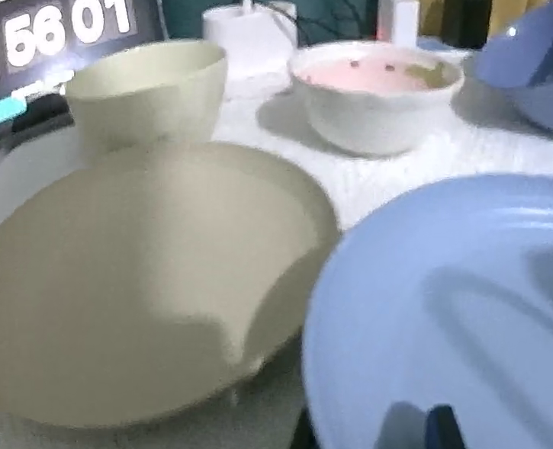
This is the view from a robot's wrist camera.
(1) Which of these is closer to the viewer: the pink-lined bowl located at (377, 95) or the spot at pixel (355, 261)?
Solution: The spot at pixel (355, 261).
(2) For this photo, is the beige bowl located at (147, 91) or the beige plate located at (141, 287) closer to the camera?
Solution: The beige plate.
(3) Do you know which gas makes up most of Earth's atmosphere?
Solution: Nitrogen
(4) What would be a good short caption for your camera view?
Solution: Plates and bowls on a table
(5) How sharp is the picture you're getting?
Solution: Rather soft and slightly blurry
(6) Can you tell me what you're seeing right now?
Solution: A beige plate and a blue plate sit on a light-coloured surface, with several bowls and part of a digital display behind them.
